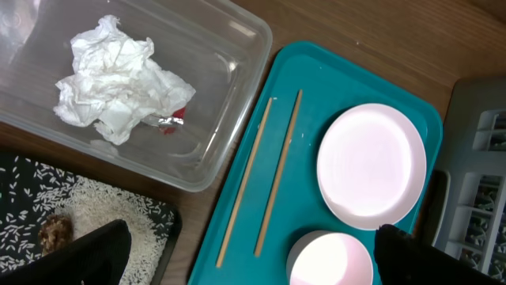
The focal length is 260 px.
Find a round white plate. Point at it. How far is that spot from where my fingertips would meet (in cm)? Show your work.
Where the fingertips would meet: at (251, 234), depth ≈ 9.5 cm
Round white plate: at (371, 165), depth ≈ 39.5 cm
Ahead = object depth - fingertip depth = 39.5 - 9.5 = 30.0 cm
Right of the fingertips ≈ 18.3 cm
Down from the fingertips ≈ 0.1 cm
Distance = √(ahead² + right² + down²) = √(30.0² + 18.3² + 0.1²) = 35.1 cm
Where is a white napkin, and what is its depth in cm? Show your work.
Position in the image: (120, 89)
Edge pixels: (70, 123), (153, 50)
Span in the image = √((153 - 70)² + (123 - 50)²) = 111 px
Actual span ≈ 11.5 cm
Distance from the camera = focal length × actual span / span in the image = 260 × 11.5 / 111 = 26.9 cm
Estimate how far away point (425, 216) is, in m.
0.415
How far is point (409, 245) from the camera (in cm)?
7.6
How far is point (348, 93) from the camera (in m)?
0.391
